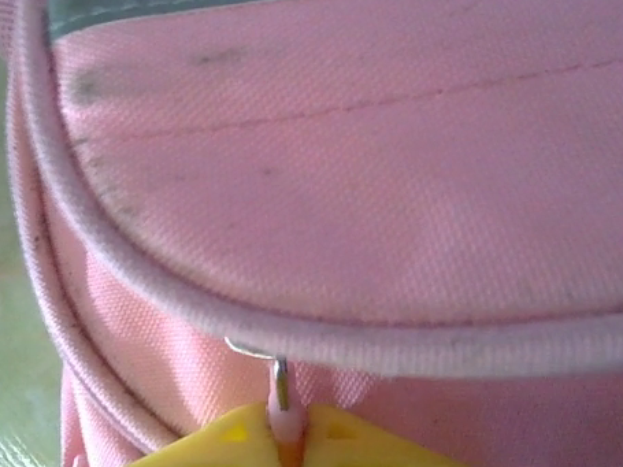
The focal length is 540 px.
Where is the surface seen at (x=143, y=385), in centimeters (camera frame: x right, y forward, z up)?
(-3.3, 10.4, -3.0)

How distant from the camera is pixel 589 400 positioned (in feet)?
0.344

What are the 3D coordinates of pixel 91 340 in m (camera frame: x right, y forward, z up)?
(-0.046, 0.108, -0.022)

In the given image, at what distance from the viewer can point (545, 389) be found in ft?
0.341

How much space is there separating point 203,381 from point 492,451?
0.057 m

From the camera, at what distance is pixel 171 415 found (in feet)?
0.336

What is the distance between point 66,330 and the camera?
0.354 feet

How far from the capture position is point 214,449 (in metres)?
0.074

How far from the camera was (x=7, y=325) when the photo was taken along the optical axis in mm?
209

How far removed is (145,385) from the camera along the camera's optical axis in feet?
0.340

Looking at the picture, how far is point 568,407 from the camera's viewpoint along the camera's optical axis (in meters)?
0.105

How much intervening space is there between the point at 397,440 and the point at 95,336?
65mm

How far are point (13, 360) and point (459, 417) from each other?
0.179 metres

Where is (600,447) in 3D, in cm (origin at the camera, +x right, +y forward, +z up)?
(5.6, 10.7, -4.1)

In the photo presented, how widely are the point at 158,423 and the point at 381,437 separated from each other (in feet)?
0.156

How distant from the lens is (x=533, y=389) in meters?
0.104
